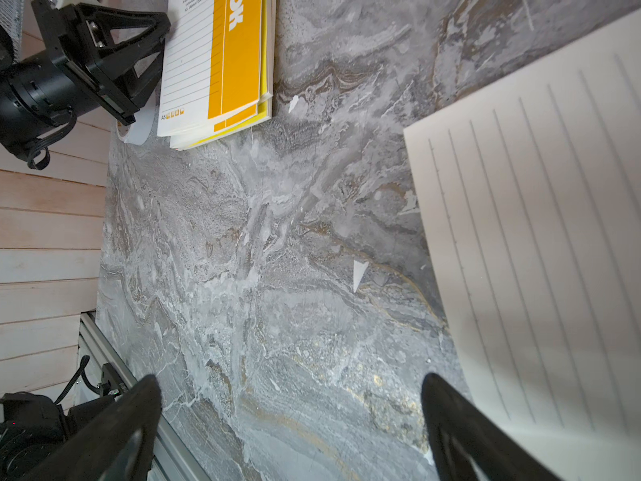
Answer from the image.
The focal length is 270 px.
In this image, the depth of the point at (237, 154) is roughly twenty-five centimetres.
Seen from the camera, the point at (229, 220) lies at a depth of twenty-five centimetres.
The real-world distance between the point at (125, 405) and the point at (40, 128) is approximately thirty-two centimetres.
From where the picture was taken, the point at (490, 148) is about fourteen centimetres away.
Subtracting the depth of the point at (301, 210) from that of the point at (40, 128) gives four centimetres.
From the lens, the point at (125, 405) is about seven centimetres away.
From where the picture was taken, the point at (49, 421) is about twenty-eight centimetres away.
